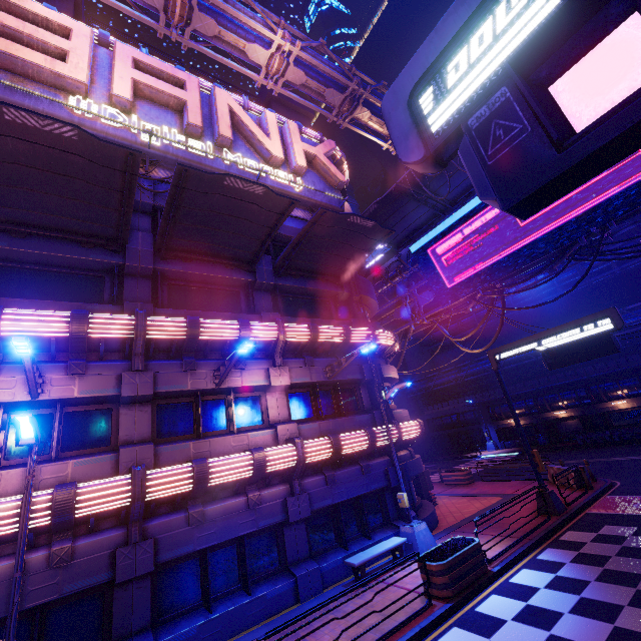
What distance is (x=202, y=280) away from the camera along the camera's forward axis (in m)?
13.3

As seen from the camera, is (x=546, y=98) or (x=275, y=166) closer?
(x=546, y=98)

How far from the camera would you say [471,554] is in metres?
9.57

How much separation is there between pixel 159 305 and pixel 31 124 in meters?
5.91

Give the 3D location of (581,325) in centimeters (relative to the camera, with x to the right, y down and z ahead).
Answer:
(1068, 18, 1312)

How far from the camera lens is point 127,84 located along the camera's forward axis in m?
12.6

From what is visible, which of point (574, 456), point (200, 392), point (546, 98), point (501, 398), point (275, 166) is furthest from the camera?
point (501, 398)

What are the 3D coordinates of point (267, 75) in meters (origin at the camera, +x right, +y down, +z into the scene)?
(-2.99, -13.92, 18.22)

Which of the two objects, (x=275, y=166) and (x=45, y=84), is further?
(x=275, y=166)

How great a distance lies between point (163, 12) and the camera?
1455 centimetres

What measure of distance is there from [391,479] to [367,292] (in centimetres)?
960

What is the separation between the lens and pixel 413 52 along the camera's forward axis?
6269cm

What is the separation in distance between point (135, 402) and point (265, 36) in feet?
60.6

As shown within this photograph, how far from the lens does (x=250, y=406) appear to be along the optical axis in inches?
498

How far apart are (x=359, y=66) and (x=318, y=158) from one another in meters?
70.7

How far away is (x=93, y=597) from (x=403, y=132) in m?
12.3

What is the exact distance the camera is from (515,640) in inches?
274

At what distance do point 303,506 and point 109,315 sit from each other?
9050mm

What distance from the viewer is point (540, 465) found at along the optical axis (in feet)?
46.2

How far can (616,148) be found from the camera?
1632 mm

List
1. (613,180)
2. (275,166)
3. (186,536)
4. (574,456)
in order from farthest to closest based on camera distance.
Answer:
(574,456) → (275,166) → (613,180) → (186,536)

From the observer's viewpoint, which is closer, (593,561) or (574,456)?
(593,561)

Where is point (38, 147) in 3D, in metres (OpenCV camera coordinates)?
(-7.08, -4.34, 8.05)
